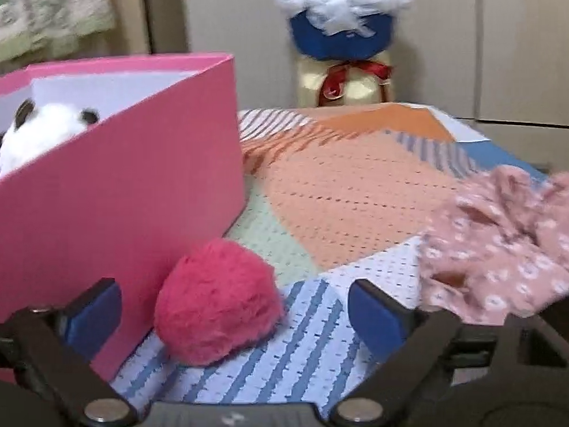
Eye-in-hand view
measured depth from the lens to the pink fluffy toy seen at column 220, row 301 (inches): 6.8
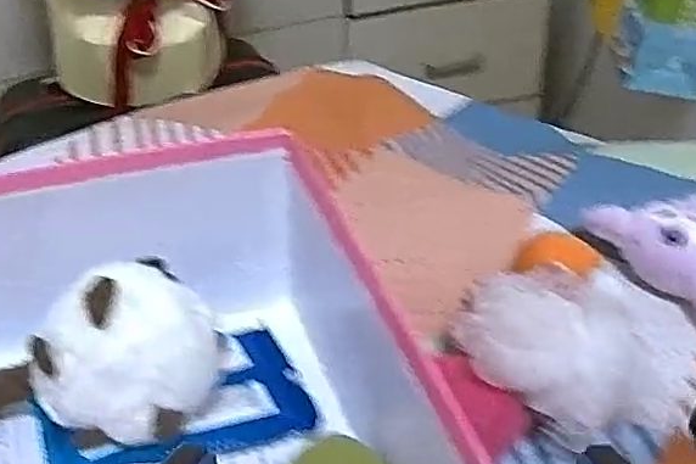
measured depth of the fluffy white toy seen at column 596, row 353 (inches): 15.6
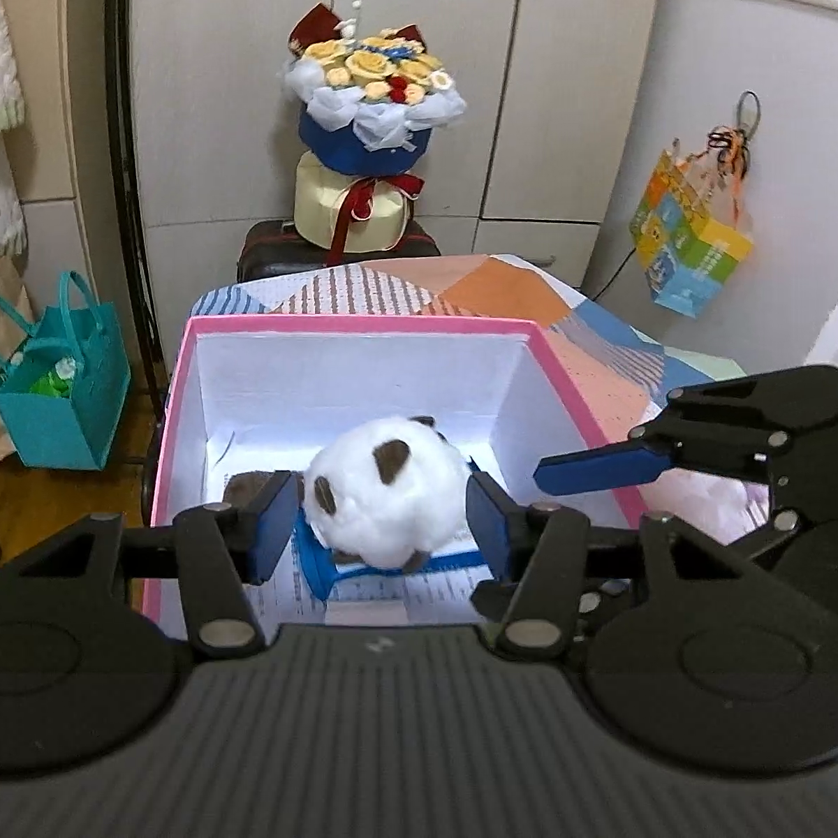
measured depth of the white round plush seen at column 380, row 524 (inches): 8.9
